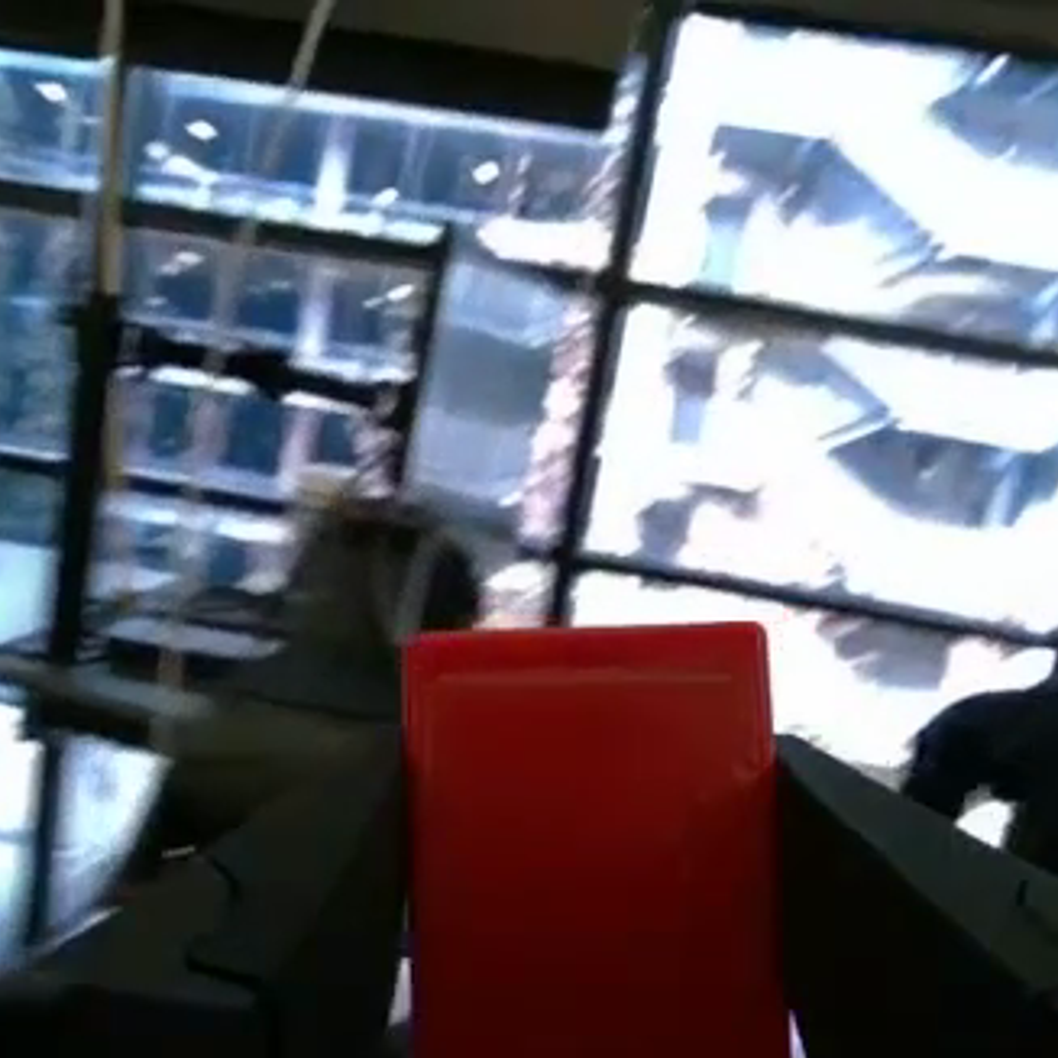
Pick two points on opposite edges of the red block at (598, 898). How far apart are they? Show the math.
Real size ≈ 3.3 cm
Opposite edges: (411, 904), (774, 893)
Size in pixels = √((774 - 411)² + (904 - 893)²) = 363 px
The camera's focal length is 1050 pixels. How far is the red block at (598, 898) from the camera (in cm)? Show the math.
Distance from the camera = focal length × real size / size in pixels = 1050 × 3.3 / 363 = 9.5 cm
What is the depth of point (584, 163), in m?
3.12
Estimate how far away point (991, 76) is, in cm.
297.4
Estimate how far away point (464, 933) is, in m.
0.10
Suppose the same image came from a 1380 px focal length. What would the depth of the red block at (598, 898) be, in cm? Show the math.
Distance from the camera = focal length × real size / size in pixels = 1380 × 3.3 / 363 = 12.5 cm
